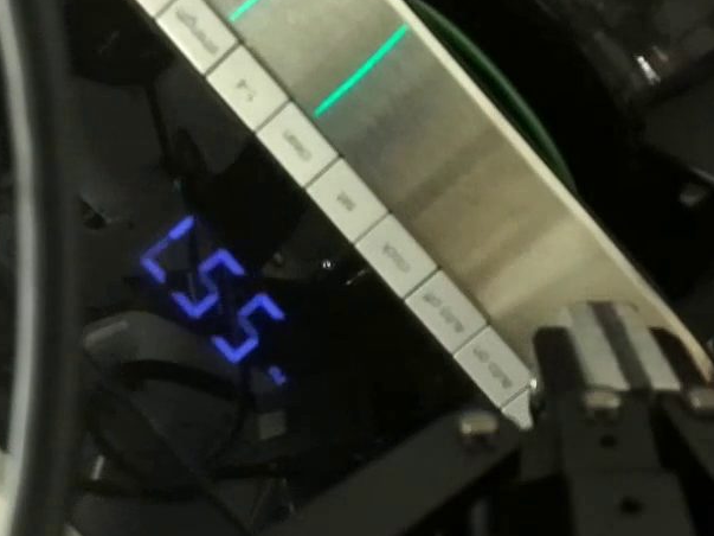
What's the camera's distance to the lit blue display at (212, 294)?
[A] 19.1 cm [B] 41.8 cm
A
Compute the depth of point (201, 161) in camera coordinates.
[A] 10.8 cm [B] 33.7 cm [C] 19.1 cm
C
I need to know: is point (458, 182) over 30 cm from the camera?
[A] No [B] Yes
A
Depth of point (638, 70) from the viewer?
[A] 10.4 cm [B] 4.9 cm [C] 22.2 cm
C
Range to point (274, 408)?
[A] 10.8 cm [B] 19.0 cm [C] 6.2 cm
B
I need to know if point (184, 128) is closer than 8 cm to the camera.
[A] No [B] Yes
A
